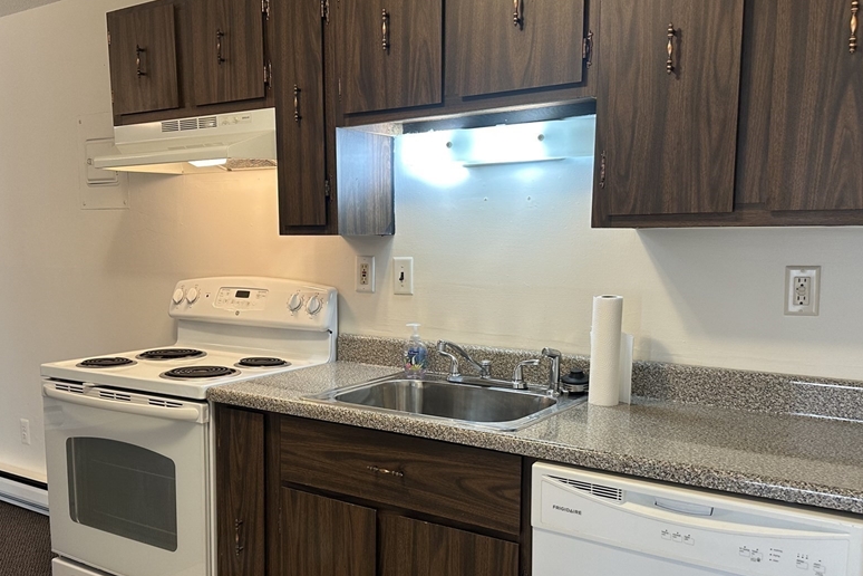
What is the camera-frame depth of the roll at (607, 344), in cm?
204.1
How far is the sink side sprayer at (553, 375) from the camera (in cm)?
212.1
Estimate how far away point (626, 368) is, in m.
2.028
